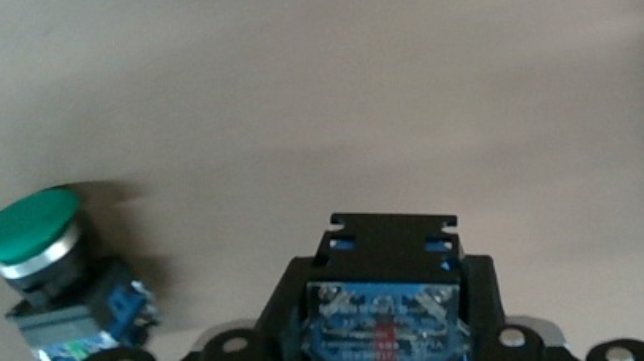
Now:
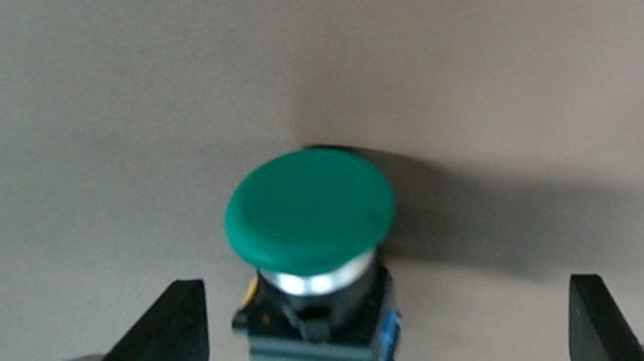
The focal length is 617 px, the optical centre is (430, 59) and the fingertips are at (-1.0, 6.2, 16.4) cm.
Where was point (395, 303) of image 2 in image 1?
[130, 280]
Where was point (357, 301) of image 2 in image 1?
[73, 278]
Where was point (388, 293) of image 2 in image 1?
[112, 272]
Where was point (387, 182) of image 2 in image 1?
[70, 199]
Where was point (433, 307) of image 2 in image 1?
[178, 281]
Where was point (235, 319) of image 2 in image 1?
[8, 312]
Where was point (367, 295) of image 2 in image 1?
[81, 274]
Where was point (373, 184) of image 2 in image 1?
[58, 200]
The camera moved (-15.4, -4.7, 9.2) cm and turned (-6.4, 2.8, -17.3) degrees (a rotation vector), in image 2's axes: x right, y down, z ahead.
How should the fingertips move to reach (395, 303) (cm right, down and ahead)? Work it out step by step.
Same point in image 1: (130, 280)
Lens distortion: small
Without the rotation = (130, 280) rotated by (6.4, -2.8, 17.3) degrees = (58, 108)
Shift in x = 58 - 395 = -337 px
Pixels from centre = 58 - 430 = -372 px
Depth = (focal length * move right - pixels from centre * move ahead) / shift = (617 * (-15.4) - (-372) * 9.2) / (-337) = (-9501.8 - (-3422.4)) / (-337) = -6079.4 / (-337) = 18.0 cm
Right of the camera = (x - centre x) * depth / focal length = (395 - 430) * 18.0 / 617 = -1.0 cm
Down from the camera = (y - centre y) * depth / focal length = (303 - 59) * 18.0 / 617 = 7.1 cm
From the fingertips = (right, down, depth) - fingertips = (-1.0, 7.1, 18.0) - (-1.0, 6.2, 16.4) = (0.0, 0.9, 1.6) cm
Between the fingers? maybe
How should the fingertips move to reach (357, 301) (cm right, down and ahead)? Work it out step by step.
Same point in image 1: (73, 278)
Lens distortion: small
Without the rotation = (73, 278) rotated by (6.4, -2.8, 17.3) degrees = (1, 90)
Shift in x = 1 - 357 = -356 px
Pixels from centre = 1 - 430 = -429 px
Depth = (focal length * move right - pixels from centre * move ahead) / shift = (617 * (-15.4) - (-429) * 9.2) / (-356) = (-9501.8 - (-3946.8)) / (-356) = -5555 / (-356) = 15.6 cm
Right of the camera = (x - centre x) * depth / focal length = (357 - 430) * 15.6 / 617 = -1.8 cm
Down from the camera = (y - centre y) * depth / focal length = (301 - 59) * 15.6 / 617 = 6.1 cm
From the fingertips = (right, down, depth) - fingertips = (-1.8, 6.1, 15.6) - (-1.0, 6.2, 16.4) = (-0.8, -0.1, -0.8) cm
Between the fingers? yes
